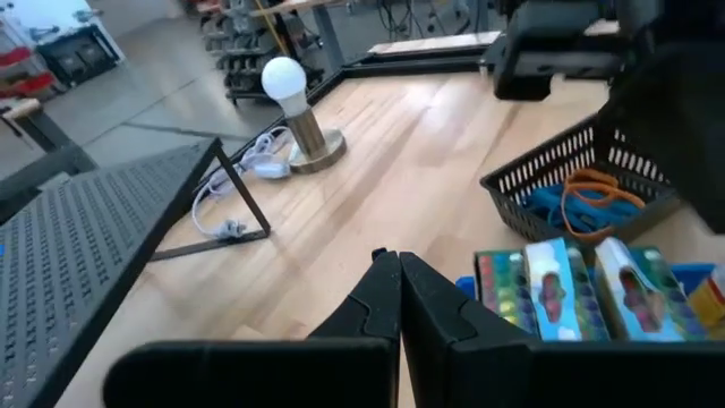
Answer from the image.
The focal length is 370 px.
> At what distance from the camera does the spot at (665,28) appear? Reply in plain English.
The distance between the lens and the spot at (665,28) is 15.6 centimetres.
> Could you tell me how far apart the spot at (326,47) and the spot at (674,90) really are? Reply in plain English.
The spot at (326,47) and the spot at (674,90) are 304.8 centimetres apart.
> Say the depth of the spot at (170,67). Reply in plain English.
The camera is separated from the spot at (170,67) by 520.9 centimetres.
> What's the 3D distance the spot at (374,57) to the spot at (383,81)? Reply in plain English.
The distance from the spot at (374,57) to the spot at (383,81) is 10.9 centimetres.
